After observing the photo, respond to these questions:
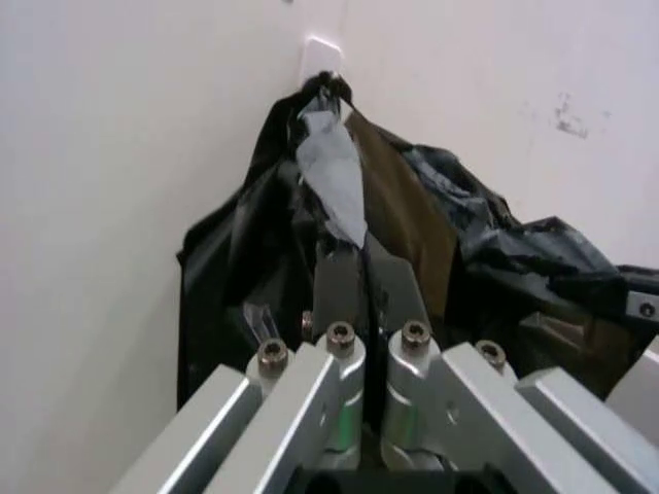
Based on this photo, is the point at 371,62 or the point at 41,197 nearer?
the point at 41,197

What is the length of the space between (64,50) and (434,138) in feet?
1.449

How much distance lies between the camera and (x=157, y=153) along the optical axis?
0.333 metres

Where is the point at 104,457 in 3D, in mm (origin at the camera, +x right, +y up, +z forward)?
(-263, -183, 385)

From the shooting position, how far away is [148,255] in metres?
0.353

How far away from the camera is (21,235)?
0.975 feet

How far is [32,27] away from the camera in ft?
0.879

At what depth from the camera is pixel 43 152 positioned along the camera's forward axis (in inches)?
11.43

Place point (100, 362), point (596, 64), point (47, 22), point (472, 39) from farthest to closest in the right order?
point (596, 64) → point (472, 39) → point (100, 362) → point (47, 22)

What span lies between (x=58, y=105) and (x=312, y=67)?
0.246 m

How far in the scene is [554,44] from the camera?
0.580 metres

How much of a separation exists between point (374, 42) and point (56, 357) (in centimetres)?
44.1

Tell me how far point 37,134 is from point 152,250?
0.121 m

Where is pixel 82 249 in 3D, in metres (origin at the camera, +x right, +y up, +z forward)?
(-0.241, -0.001, 0.323)

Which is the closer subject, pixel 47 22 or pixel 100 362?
pixel 47 22

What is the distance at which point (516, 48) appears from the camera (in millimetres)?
539

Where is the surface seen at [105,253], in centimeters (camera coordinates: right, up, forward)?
(-22.5, -0.4, 33.3)

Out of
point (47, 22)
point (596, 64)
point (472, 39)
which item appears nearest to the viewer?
point (47, 22)

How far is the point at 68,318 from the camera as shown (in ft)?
1.087

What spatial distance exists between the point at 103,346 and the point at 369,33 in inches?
15.96

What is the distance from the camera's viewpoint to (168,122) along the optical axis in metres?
0.331

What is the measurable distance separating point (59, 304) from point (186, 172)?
15.6cm

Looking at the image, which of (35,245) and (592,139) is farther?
(592,139)
